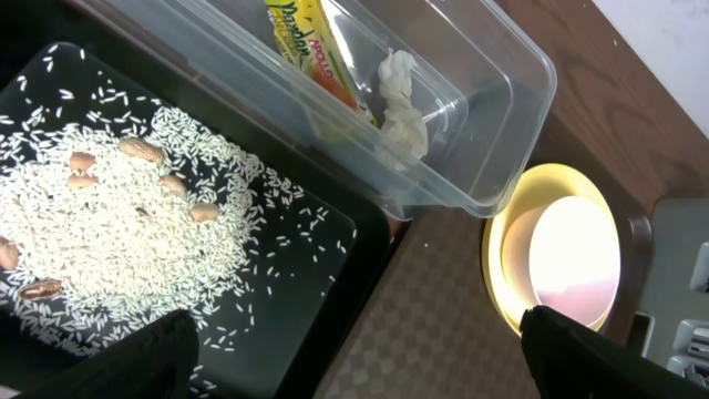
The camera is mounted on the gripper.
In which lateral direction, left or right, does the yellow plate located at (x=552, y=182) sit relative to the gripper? Right
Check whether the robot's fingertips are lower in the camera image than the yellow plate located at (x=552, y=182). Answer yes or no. Yes
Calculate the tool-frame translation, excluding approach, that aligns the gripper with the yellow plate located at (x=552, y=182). 203 mm to the right; 74 mm down
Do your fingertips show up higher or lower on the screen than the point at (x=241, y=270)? Lower
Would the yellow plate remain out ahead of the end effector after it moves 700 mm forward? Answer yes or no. No
